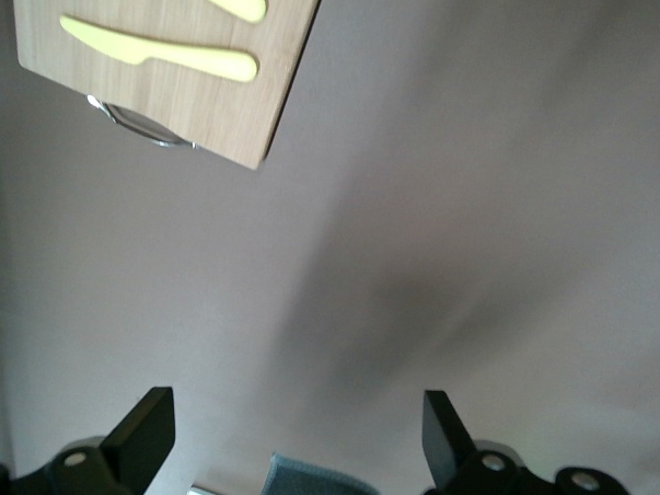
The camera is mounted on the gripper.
From the viewpoint of this photo, the spot at [611, 35] is 12.1 inches away.
The distance from the camera to the spot at [224, 382] minus the distance to the spot at [190, 246] comes out to 5.4 inches.
The spot at [141, 217] appears at a camera distance of 18.8 inches.
From where the picture was taken, the spot at [267, 453] is about 28.5 inches away.
Comparing the spot at [617, 439] with the spot at [14, 124], the nearer to the camera is the spot at [14, 124].
